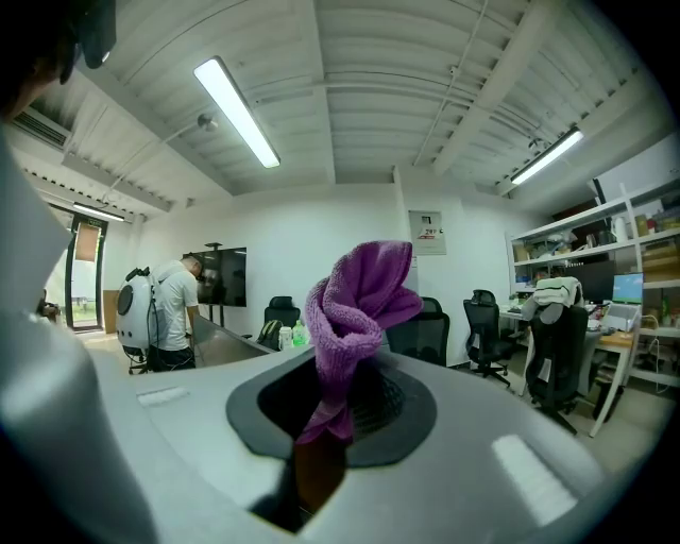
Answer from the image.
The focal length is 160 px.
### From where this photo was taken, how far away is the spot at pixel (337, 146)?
About 1580 mm.

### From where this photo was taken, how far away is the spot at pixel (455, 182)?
About 1775 mm.

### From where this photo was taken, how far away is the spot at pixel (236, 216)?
About 2089 mm.

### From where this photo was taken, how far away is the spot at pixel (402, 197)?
About 1801 mm.

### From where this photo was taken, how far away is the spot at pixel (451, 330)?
About 1647 mm.

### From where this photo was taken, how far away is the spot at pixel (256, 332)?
About 1884 mm.

